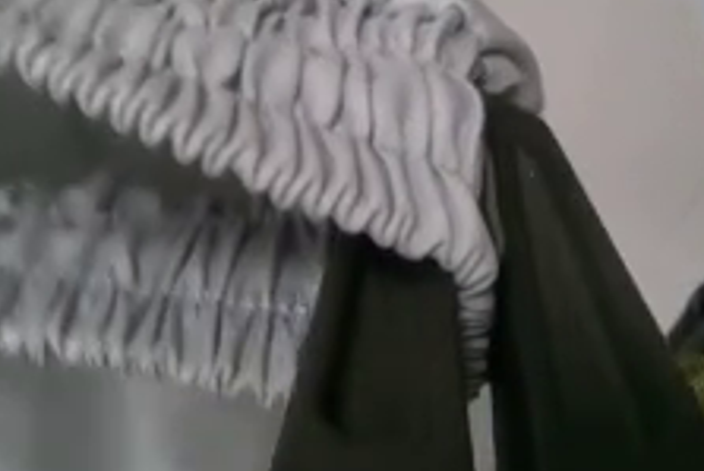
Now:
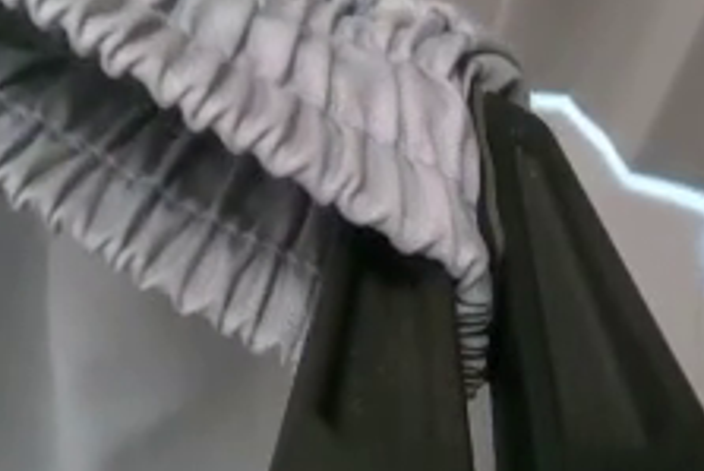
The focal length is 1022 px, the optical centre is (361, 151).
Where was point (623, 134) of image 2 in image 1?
out of view
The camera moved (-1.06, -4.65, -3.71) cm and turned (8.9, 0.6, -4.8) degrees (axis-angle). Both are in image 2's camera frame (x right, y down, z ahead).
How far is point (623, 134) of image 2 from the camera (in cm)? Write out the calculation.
In image 1: out of view, so can't triangulate
Depth by eye ≈ 143.5 cm
